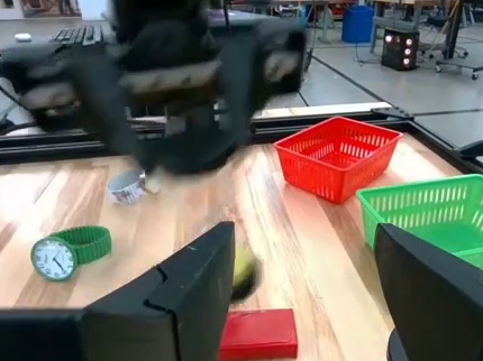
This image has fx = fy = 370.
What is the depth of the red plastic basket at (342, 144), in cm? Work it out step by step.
Physical size ~ 17.2 cm
Edges: (287, 181), (399, 132)
Apparent size = sqrt((399 - 287)**2 + (181 - 132)**2) = 122 px
Depth = focal length * physical size / apparent size = 370 * 17.2 / 122 = 52.2 cm
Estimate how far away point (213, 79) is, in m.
0.237
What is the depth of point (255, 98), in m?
0.230
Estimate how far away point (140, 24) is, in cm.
22.1
